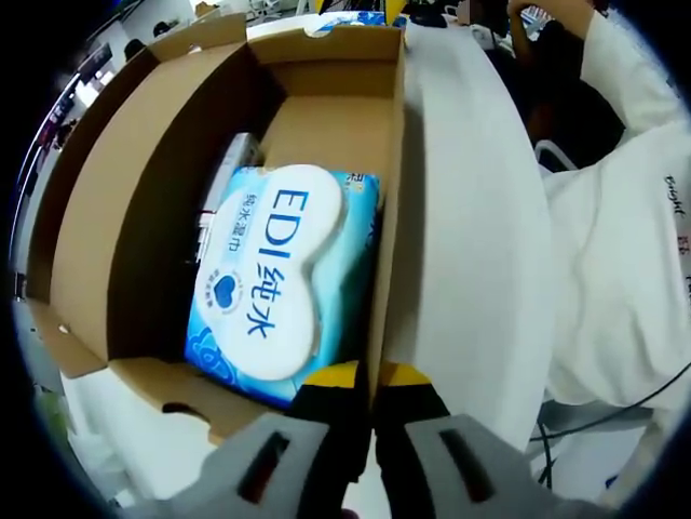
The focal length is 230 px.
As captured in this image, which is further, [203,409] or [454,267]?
[454,267]

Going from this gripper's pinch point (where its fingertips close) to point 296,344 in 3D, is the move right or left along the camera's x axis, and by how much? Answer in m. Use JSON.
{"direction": "left", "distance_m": 0.024}

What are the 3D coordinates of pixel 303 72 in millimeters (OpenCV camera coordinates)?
(-55, -202, 174)

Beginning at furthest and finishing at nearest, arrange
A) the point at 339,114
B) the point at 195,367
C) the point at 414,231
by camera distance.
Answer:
1. the point at 339,114
2. the point at 414,231
3. the point at 195,367

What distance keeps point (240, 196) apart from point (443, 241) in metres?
0.147

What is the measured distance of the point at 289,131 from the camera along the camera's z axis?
0.195 m

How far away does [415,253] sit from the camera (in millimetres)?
168

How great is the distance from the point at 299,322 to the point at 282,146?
0.172 metres

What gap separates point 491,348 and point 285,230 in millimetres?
172

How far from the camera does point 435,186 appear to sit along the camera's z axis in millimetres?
180

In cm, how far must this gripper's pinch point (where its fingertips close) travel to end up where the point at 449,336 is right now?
7.9

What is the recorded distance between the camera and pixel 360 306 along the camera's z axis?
124 mm

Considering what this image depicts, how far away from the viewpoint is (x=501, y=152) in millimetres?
190

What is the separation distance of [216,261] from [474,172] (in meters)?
0.220

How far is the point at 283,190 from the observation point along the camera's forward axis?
11.4 cm

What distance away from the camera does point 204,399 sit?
8.4cm

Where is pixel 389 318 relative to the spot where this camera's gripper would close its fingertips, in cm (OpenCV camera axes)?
(2.6, -1.2, 3.5)

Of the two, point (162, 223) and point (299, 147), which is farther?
point (299, 147)

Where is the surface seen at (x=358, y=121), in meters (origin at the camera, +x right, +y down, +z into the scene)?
(0.003, -0.140, 0.194)

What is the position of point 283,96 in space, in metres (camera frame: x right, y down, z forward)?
(-0.086, -0.198, 0.207)

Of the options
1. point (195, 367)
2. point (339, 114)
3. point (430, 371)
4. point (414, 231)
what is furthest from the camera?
point (339, 114)

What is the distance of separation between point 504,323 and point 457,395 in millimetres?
69

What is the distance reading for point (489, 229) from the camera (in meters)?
0.172

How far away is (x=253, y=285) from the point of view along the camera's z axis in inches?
4.03

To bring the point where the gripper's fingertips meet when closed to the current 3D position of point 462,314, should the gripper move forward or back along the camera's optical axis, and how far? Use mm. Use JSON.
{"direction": "forward", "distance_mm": 34}

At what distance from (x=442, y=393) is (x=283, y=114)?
30.3 centimetres

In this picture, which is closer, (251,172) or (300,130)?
(251,172)
